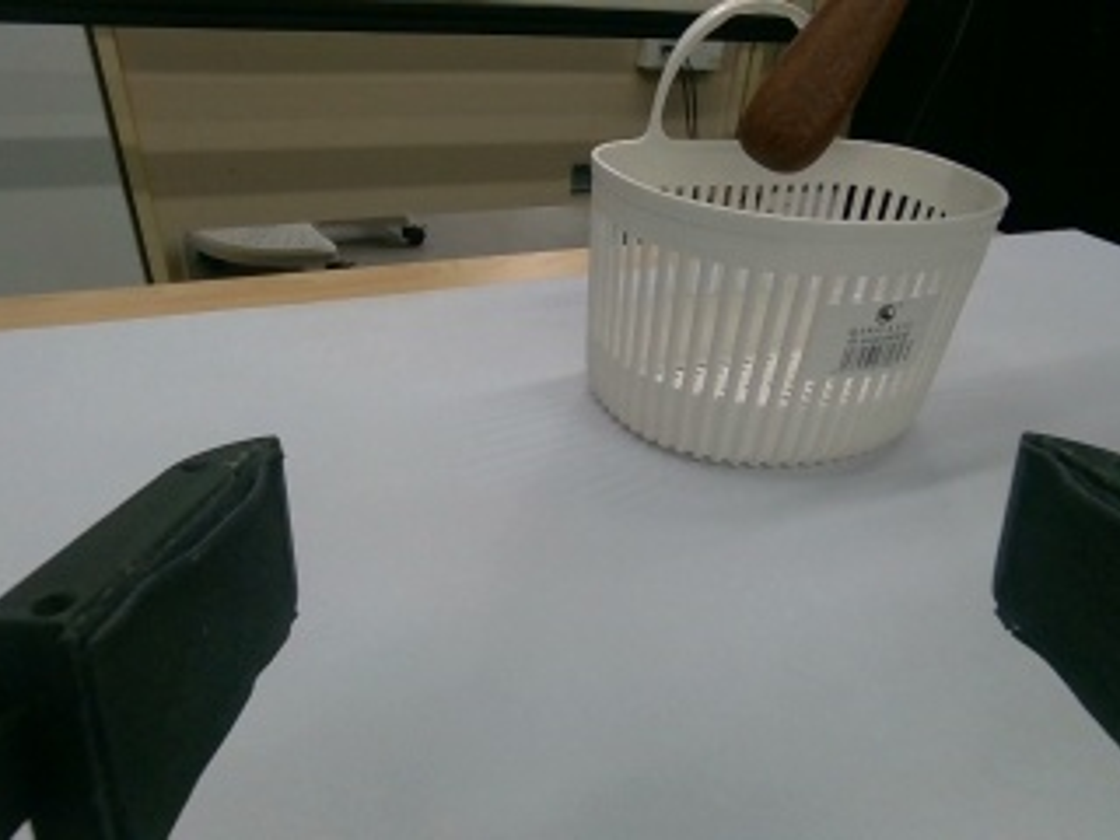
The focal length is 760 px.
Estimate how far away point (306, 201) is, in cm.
137.3
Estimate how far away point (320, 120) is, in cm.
130.6
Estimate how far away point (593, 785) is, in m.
0.18
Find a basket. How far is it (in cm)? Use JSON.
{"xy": [785, 281], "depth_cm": 24.8}
